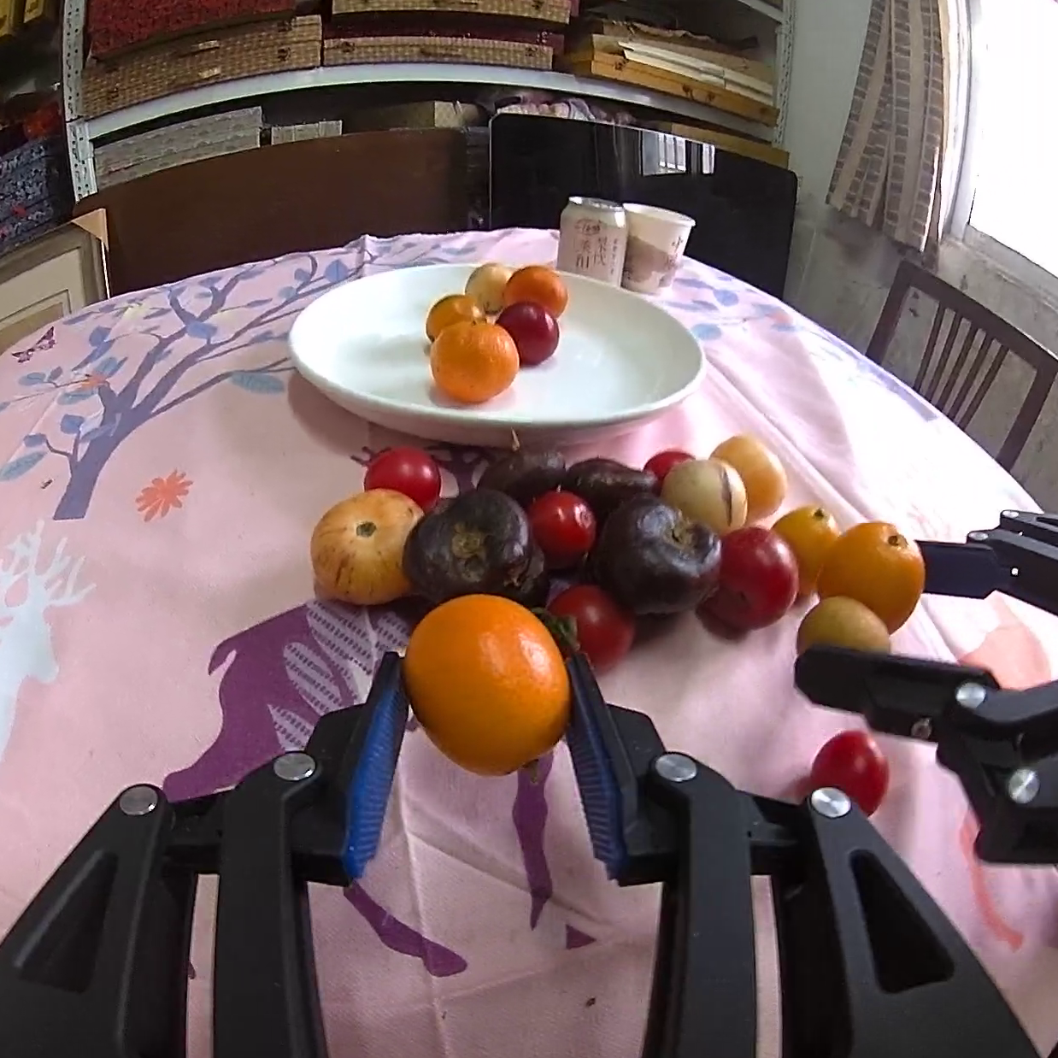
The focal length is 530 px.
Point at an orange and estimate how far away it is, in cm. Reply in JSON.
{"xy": [485, 696], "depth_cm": 10.0}
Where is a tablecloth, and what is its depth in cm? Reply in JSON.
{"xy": [148, 574], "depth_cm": 19.2}
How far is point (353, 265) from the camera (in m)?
0.475
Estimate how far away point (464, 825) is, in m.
0.135
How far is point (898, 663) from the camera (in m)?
0.091
